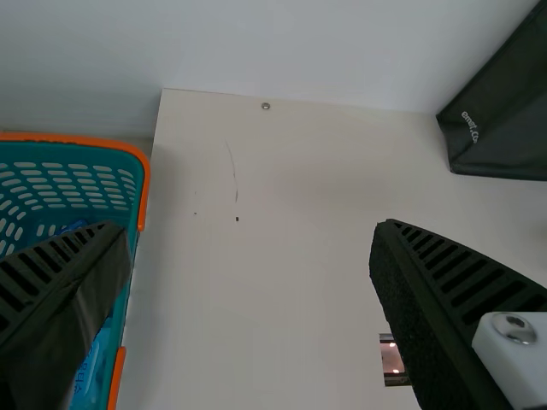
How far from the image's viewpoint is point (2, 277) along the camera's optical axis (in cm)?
7.9

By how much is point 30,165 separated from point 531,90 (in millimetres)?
678

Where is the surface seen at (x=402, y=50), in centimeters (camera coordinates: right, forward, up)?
(19.1, 49.1, 22.1)

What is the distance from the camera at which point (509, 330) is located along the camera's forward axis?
0.06m

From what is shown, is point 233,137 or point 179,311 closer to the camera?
point 179,311

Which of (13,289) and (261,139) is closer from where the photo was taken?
(13,289)

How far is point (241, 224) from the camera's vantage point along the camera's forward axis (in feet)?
1.53

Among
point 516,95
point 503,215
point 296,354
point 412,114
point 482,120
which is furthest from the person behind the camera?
point 412,114

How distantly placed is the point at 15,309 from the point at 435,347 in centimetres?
9.2

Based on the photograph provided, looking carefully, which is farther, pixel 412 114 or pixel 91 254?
pixel 412 114

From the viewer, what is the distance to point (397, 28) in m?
0.46

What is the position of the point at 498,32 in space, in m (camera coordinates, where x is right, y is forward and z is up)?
(0.317, 0.464, 0.235)

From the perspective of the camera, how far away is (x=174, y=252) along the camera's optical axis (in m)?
0.43

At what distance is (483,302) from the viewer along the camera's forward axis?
0.07m

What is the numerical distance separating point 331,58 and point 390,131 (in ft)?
0.56

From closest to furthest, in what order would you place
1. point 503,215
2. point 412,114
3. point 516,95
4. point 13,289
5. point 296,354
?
point 13,289, point 296,354, point 516,95, point 503,215, point 412,114

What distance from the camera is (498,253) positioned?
514 millimetres

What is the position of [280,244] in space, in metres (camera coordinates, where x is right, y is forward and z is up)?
(0.010, 0.463, -0.062)

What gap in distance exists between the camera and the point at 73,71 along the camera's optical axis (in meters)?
0.51

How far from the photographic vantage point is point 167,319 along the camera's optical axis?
39.9cm

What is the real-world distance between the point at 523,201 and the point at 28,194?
31.90 inches

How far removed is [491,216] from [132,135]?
657 mm

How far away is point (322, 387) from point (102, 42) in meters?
0.54
